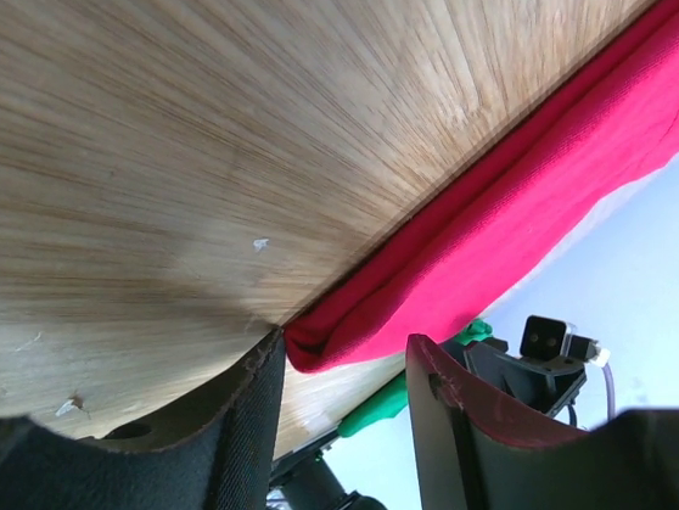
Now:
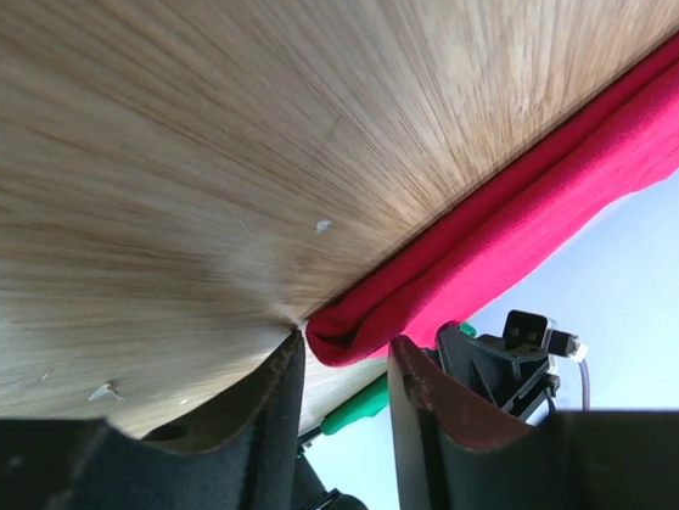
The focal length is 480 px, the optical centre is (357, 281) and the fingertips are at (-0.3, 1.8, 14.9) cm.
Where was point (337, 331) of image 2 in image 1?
[310, 339]
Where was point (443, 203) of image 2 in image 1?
[399, 212]
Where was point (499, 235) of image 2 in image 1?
[472, 229]
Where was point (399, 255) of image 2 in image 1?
[367, 262]
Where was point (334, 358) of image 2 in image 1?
[307, 365]
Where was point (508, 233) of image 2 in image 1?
[481, 226]
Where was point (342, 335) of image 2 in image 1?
[316, 343]
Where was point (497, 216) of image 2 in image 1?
[463, 214]
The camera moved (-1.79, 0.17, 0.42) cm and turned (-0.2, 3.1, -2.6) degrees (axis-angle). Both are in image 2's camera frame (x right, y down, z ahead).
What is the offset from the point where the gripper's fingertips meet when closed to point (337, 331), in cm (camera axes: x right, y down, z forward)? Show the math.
Match in image 1: (310, 339)
Lens distortion: small
Without the rotation = (310, 339) rotated by (0.2, -3.1, 2.6) degrees = (281, 335)
Parallax in x = 281 - 337 = -56 px
Pixels from centre = 281 - 357 = -76 px
Depth = (focal length × move right - pixels from centre × move ahead) / parallax = (480 × (-1.79) - (-76) × 0.42) / (-56) = (-859.2 - (-31.92)) / (-56) = -827.28 / (-56) = 14.8 cm
Right of the camera = (x - centre x) × depth / focal length = (337 - 357) × 14.8 / 480 = -0.6 cm
Down from the camera = (y - centre y) × depth / focal length = (331 - 281) × 14.8 / 480 = 1.5 cm
From the fingertips = (right, down, depth) - fingertips = (-0.6, 1.5, 14.8) - (-0.3, 1.8, 14.9) = (-0.3, -0.3, -0.1) cm
Between the fingers? yes
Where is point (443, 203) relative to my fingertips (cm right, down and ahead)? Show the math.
Match in image 1: (399, 212)
Lens distortion: small
Without the rotation = (399, 212) rotated by (0.2, -3.1, 2.6) degrees = (376, 212)
Parallax in x = 376 - 443 = -67 px
Pixels from centre = 376 - 357 = 19 px
Depth = (focal length × move right - pixels from centre × move ahead) / parallax = (480 × (-1.79) - 19 × 0.42) / (-67) = (-859.2 - 7.98) / (-67) = -867.18 / (-67) = 12.9 cm
Right of the camera = (x - centre x) × depth / focal length = (443 - 357) × 12.9 / 480 = 2.3 cm
Down from the camera = (y - centre y) × depth / focal length = (203 - 281) × 12.9 / 480 = -2.1 cm
From the fingertips = (right, down, depth) - fingertips = (2.3, -2.1, 12.9) - (-0.3, 1.8, 14.9) = (2.6, -3.9, -2.0) cm
Between the fingers? no
